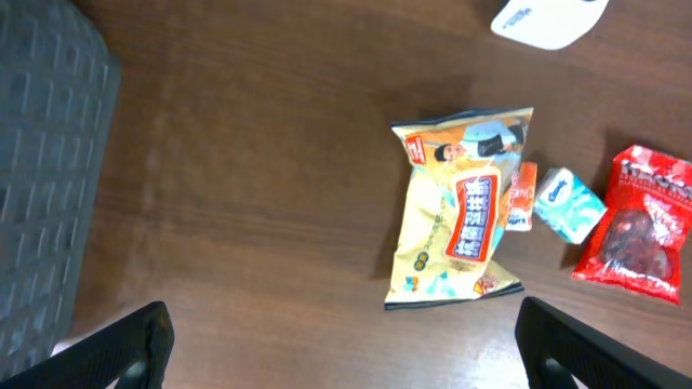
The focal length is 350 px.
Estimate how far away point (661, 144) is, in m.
0.42
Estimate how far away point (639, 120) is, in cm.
41.5
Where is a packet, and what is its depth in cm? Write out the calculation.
Position in the image: (630, 259)
Edge pixels: (625, 287), (659, 153)
Size in the image = √((659 - 625)² + (287 - 153)²) = 138 px
Real size ≈ 15.6 cm
Depth = focal length · real size / size in the image = 350 · 15.6 / 138 = 39.6 cm
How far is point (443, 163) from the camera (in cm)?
33.9
